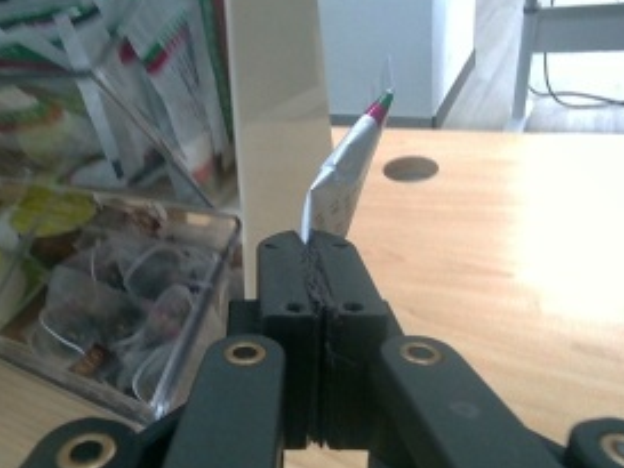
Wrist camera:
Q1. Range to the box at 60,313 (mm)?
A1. 236 millimeters

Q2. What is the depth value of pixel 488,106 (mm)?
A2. 2090 millimeters

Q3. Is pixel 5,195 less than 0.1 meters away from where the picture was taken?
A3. nope

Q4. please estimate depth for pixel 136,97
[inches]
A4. 6.1 inches

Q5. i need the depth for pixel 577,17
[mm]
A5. 1658 millimeters

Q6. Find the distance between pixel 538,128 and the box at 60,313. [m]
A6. 1.948 meters

